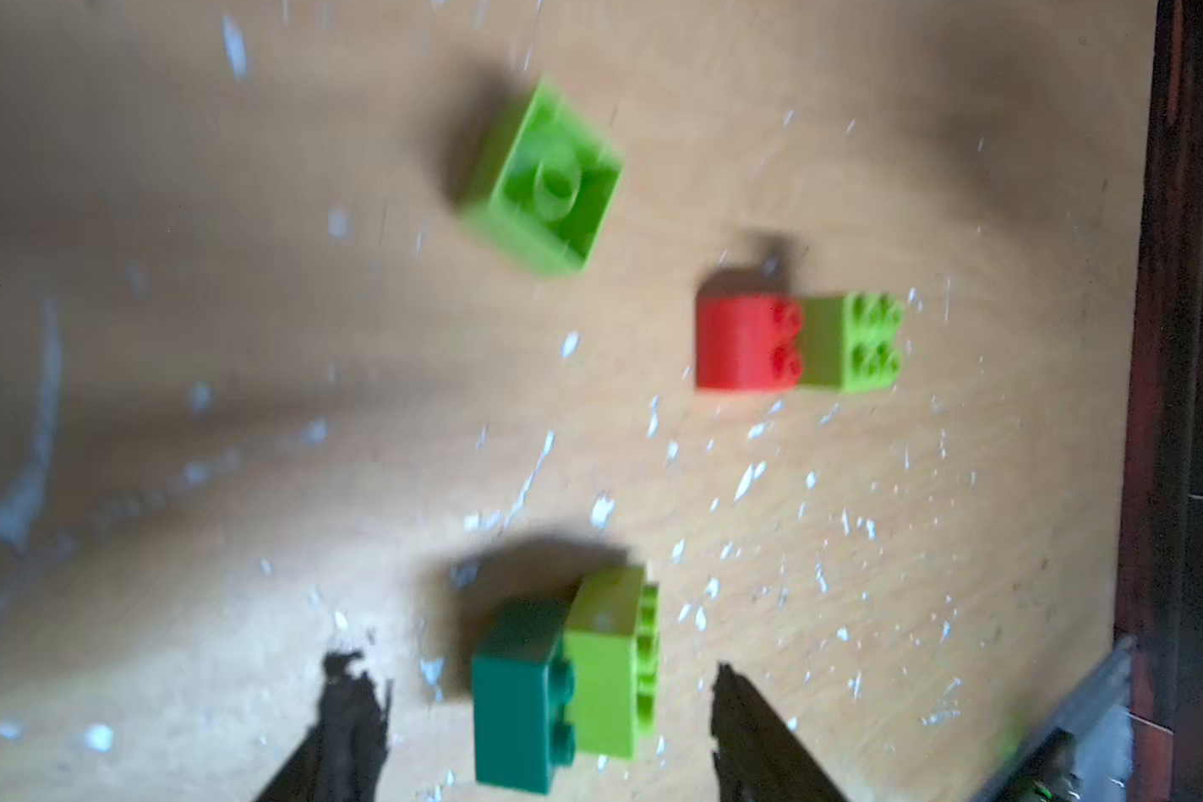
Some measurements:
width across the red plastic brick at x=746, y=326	3.6 cm
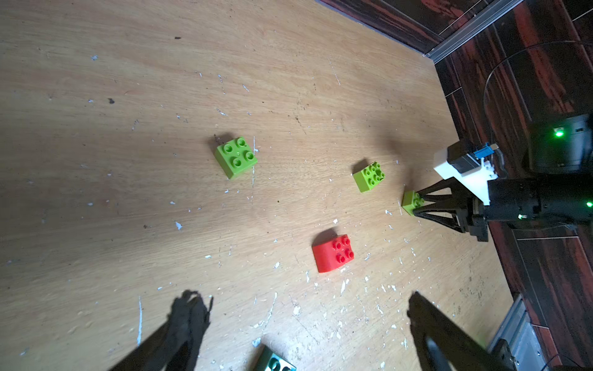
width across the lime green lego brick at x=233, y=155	3.6 cm
